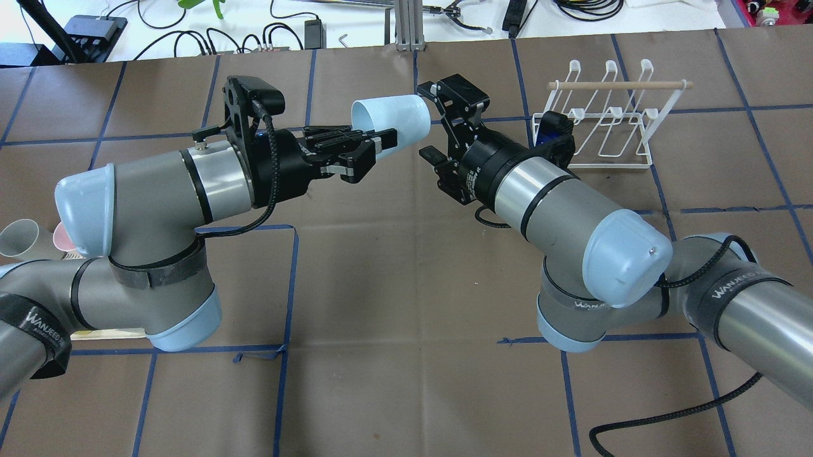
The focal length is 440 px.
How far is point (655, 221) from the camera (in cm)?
86.0
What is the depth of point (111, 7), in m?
1.308
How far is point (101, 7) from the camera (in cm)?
131.0
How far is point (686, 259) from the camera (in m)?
0.449
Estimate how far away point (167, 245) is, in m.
0.408
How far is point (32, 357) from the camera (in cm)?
39.4
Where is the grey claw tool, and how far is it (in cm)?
(453, 11), 122.1 cm
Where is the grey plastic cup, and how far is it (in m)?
(19, 237), 0.862 m
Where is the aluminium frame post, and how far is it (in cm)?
(409, 37), 103.2 cm
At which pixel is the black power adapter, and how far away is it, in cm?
(315, 33), 120.4 cm
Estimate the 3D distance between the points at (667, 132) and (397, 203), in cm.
59.1
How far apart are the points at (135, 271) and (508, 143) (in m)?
0.378
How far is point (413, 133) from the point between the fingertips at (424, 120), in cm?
2.6
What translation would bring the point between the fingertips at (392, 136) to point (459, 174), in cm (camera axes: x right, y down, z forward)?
7.5, 5.3, -6.1
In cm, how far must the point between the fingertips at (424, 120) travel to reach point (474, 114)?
11.2
